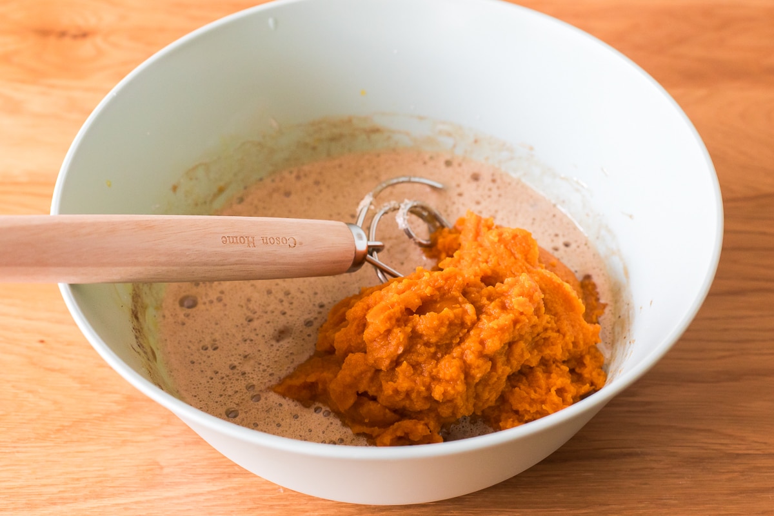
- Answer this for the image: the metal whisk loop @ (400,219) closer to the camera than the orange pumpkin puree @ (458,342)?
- No
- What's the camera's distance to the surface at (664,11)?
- 50.6 cm
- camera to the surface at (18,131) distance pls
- 45.4 cm
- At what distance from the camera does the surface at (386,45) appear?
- 42.5 cm
